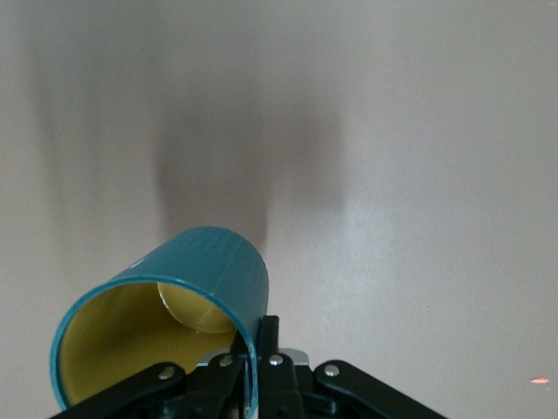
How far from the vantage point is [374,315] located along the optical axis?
0.266 meters

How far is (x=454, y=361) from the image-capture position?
0.873 ft

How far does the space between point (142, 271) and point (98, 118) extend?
0.622ft

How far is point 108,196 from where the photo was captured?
27.2 cm

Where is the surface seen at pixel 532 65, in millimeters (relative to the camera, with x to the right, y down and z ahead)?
(173, -101, 231)

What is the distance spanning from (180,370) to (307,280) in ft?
0.539

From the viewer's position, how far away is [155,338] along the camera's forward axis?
190 millimetres

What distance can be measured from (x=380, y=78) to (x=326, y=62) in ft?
0.133

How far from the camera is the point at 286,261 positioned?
266 mm

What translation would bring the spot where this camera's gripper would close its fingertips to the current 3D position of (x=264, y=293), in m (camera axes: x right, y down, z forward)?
(0.002, -0.016, 0.015)

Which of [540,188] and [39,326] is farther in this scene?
[39,326]

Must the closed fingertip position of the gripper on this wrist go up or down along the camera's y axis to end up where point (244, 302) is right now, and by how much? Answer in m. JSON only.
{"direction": "up", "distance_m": 0.022}

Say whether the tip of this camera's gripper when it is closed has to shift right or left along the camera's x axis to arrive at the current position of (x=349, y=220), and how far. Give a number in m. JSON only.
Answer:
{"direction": "right", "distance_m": 0.063}

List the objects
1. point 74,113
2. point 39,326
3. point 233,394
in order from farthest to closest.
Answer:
point 39,326 → point 74,113 → point 233,394

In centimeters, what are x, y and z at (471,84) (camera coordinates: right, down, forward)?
(13.4, -8.9, 23.6)

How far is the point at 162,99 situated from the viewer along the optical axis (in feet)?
0.841

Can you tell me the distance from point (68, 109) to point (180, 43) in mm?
105

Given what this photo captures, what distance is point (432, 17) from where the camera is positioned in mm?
232

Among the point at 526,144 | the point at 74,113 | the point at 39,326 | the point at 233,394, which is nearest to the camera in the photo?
the point at 233,394

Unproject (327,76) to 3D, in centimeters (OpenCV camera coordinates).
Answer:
(3.3, -9.7, 24.4)

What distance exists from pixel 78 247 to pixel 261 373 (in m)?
0.236

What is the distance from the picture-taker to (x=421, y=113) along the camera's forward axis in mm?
242

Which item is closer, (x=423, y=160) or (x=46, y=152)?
(x=423, y=160)

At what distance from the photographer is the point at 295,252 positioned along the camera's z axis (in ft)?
0.868

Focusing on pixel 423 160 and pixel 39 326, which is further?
pixel 39 326

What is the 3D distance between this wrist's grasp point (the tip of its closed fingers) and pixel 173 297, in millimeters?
71

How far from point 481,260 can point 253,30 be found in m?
0.241
